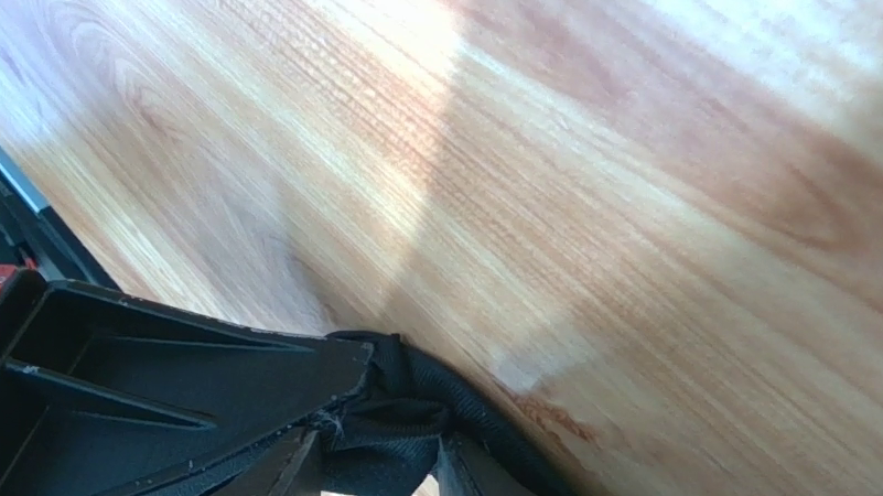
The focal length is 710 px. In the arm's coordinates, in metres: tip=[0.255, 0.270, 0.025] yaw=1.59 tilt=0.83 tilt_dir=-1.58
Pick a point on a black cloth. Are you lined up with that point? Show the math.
Black cloth: pixel (420, 405)
Going straight down, the gripper lands at: (377, 436)
Gap right in the picture: about 0.003 m
Gap up in the picture: about 0.007 m
Picture right, in the arm's axes = (cos(yaw), sin(yaw)) = (cos(1.59), sin(1.59)) = (-0.019, 1.000)
Picture up, in the arm's axes = (-sin(yaw), cos(yaw)) = (-1.000, -0.019)
Move = gap right * picture right + gap up * picture up = 0.003 * (-0.019, 1.000) + 0.007 * (-1.000, -0.019) = (-0.007, 0.003) m
New position = tip + move = (0.255, 0.270) + (-0.007, 0.003) = (0.248, 0.273) m
Distance to move = sqrt((-0.007)^2 + 0.003^2) = 0.008 m
Lined up (within 0.02 m)? 0.008 < 0.02, so yes
